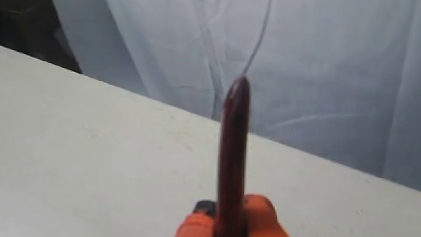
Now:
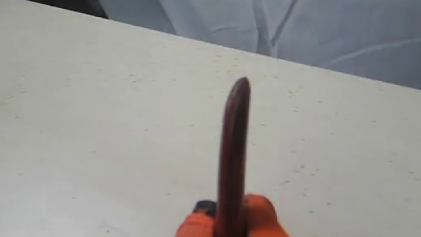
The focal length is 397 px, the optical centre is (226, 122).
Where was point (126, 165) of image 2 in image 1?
[74, 218]
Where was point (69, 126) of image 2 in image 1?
[27, 177]
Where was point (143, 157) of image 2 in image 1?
[90, 211]
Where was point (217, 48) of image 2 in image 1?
[172, 110]
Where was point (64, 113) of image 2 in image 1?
[23, 163]
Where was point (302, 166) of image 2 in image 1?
hidden
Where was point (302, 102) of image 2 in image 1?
hidden
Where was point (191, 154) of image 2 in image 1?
[134, 211]
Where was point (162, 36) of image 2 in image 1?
[123, 94]
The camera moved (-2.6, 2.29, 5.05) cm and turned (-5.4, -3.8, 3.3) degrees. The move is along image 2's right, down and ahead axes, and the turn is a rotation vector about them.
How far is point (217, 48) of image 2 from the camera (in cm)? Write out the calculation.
Same point in image 1: (172, 110)
Lens distortion: small
Corrected for the turn = (172, 110) rotated by (5.4, 3.8, -3.3) degrees = (197, 75)
Disparity in y = 75 - 48 = 27 px
Pixels from centre = 75 - 122 = -47 px
Depth = (focal length * move down - pixels from centre * move ahead) / disparity = (397 * 2.29 - (-47) * 5.05) / 27 = (909.13 - (-237.35)) / 27 = 1146.48 / 27 = 42.5 cm
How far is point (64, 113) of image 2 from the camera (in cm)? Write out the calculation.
Same point in image 1: (23, 163)
Lens distortion: small
Corrected for the turn = (23, 163) rotated by (5.4, 3.8, -3.3) degrees = (58, 135)
Disparity in y = 135 - 113 = 22 px
Pixels from centre = 135 - 122 = 13 px
Depth = (focal length * move down - pixels from centre * move ahead) / disparity = (397 * 2.29 - 13 * 5.05) / 22 = (909.13 - 65.65) / 22 = 843.48 / 22 = 38.3 cm
